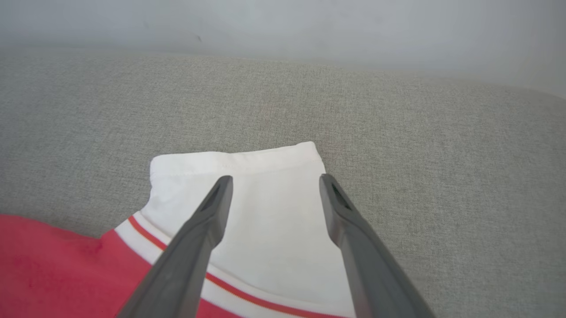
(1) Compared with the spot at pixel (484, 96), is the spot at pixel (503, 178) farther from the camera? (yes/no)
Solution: No
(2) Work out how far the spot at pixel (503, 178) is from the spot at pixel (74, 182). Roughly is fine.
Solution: About 35 centimetres
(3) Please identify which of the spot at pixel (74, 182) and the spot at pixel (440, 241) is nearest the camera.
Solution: The spot at pixel (440, 241)
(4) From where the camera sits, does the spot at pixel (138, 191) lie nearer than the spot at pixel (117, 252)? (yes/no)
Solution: No
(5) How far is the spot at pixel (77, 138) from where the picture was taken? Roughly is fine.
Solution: About 19 centimetres
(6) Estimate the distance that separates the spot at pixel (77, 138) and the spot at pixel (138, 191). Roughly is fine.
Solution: About 9 centimetres
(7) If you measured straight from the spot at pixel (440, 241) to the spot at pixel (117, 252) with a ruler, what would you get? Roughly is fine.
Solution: About 21 centimetres
